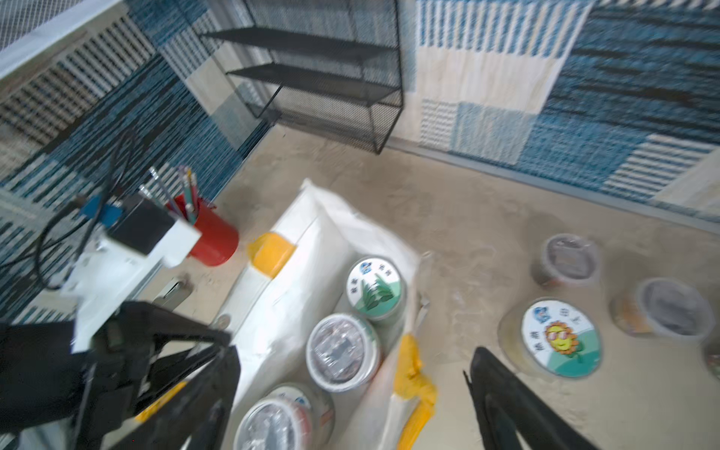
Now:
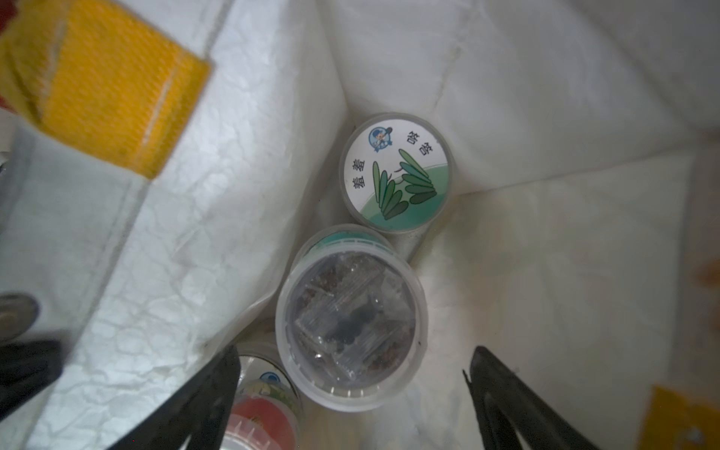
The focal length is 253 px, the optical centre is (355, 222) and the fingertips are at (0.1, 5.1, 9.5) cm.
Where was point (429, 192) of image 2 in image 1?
[390, 295]
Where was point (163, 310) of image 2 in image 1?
[261, 329]
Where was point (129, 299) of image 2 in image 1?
[252, 323]
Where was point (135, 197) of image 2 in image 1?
[265, 285]
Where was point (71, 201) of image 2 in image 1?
[249, 285]
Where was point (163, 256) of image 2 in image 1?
[268, 307]
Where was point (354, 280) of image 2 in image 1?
[340, 331]
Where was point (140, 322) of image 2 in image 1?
[253, 333]
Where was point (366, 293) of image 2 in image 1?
[345, 337]
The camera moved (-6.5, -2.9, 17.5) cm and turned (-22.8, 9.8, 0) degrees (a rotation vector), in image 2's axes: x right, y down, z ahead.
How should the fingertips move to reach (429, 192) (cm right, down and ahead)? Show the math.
In image 1: (390, 295)
Lens distortion: small
Without the rotation = (390, 295) rotated by (22.8, -9.8, 0) degrees = (346, 192)
Disparity in x = 346 - 429 = -83 px
Pixels from centre = 346 - 355 = -9 px
Depth = (focal length · move right - pixels from centre · move ahead) / disparity = (253 · (-6.5) - (-9) · 17.5) / (-83) = (-1644.5 - (-157.5)) / (-83) = -1487 / (-83) = 17.9 cm
Right of the camera = (x - centre x) · depth / focal length = (429 - 355) · 17.9 / 253 = 5.2 cm
Down from the camera = (y - centre y) · depth / focal length = (192 - 222) · 17.9 / 253 = -2.1 cm
From the fingertips = (right, down, depth) - fingertips = (5.2, -2.1, 17.9) - (0.1, 5.1, 9.5) = (5.1, -7.2, 8.4) cm
If I closed now, would that point be between the fingertips? no
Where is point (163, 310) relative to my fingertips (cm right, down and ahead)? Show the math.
In image 1: (261, 329)
Lens distortion: small, but non-square pixels can throw off triangulation
Estimated depth ≈ 10.8 cm
Right of the camera ≈ -8.2 cm
Down from the camera ≈ 3.5 cm
From the fingertips = (right, down, depth) - fingertips = (-8.2, 3.5, 10.8) - (0.1, 5.1, 9.5) = (-8.3, -1.6, 1.3) cm
If I closed now, would that point be between the fingertips? no
